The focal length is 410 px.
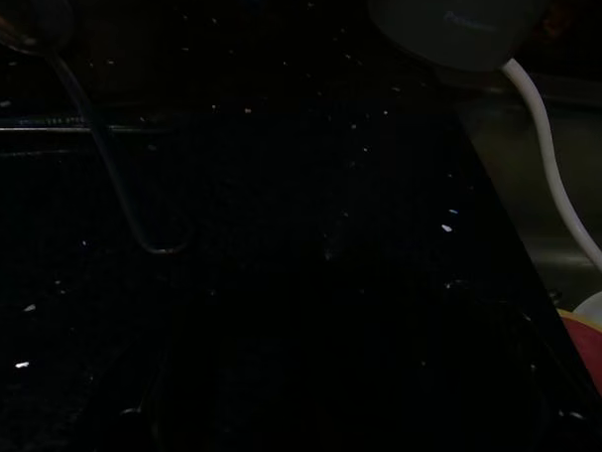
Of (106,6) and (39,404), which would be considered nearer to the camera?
(39,404)

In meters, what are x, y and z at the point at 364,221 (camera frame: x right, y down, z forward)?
(0.030, -0.002, 0.184)

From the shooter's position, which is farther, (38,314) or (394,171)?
(394,171)

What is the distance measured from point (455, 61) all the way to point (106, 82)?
219mm

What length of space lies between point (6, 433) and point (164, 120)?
14.1 centimetres

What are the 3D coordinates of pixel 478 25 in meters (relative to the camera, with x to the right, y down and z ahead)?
(0.114, -0.128, 0.249)

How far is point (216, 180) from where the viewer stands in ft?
0.60

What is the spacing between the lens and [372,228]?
0.597 feet

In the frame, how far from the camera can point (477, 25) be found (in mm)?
249

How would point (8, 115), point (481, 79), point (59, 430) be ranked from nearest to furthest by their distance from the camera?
1. point (59, 430)
2. point (8, 115)
3. point (481, 79)

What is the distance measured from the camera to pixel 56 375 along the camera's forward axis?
0.408 feet

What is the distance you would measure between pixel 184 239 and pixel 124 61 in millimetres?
122

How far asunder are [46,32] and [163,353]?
0.21m

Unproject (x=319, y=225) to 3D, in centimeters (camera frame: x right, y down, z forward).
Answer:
(0.9, 0.0, 17.8)

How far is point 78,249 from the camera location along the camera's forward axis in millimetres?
150

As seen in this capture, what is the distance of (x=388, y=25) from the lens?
0.27 metres

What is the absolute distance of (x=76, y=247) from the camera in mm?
151

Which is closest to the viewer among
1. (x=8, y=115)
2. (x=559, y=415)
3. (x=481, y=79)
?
(x=559, y=415)

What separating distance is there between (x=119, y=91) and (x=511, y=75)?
0.28 meters

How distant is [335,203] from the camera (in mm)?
187

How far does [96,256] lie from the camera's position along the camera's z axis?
150mm

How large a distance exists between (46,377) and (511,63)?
1.135ft

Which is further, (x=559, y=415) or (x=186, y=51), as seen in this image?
(x=186, y=51)
